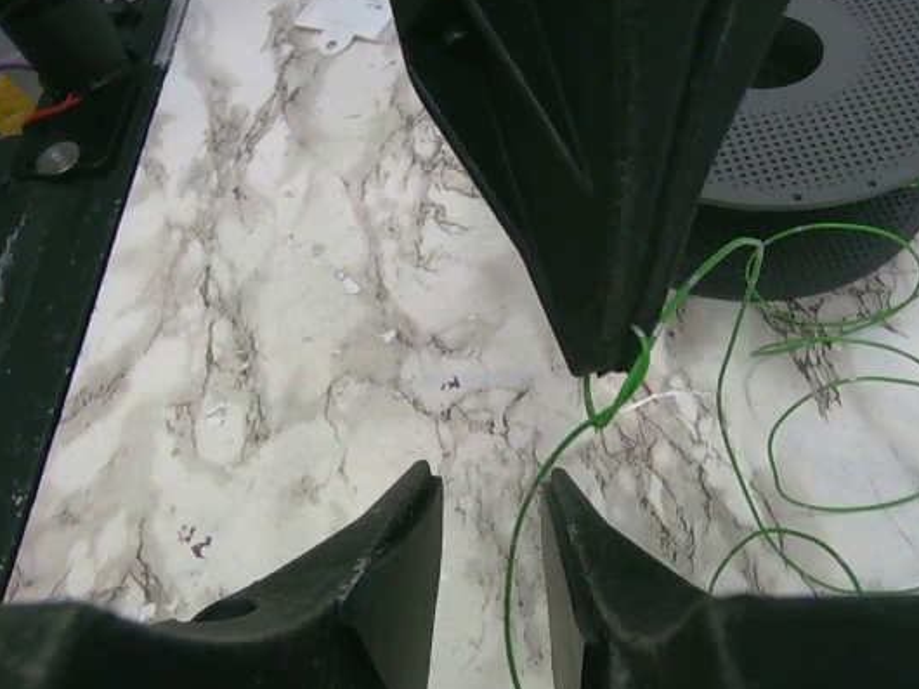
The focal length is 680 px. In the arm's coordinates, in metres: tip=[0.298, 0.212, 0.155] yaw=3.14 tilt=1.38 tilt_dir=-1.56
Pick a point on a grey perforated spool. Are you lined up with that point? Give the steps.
Grey perforated spool: at (881, 66)
Where the gripper would land, going straight down: (537, 620)
Offset right in the image ≈ 0.166 m
Offset up in the image ≈ 0.216 m
Image right, in the arm's axes = (cos(yaw), sin(yaw)) = (cos(3.14), sin(3.14)) = (-1.000, 0.002)
Image up, in the arm's axes = (-sin(yaw), cos(yaw)) = (-0.002, -1.000)
Move = offset right × image right + offset up × image up = 0.166 × (-1.000, 0.002) + 0.216 × (-0.002, -1.000) = (-0.166, -0.216) m
Goal = tip + move = (0.298, 0.212) + (-0.166, -0.216) = (0.132, -0.004) m
Length of the move = √((-0.166)² + (-0.216)²) = 0.272 m
Lined up (within 0.02 m)? 0.272 ≥ 0.02, so no
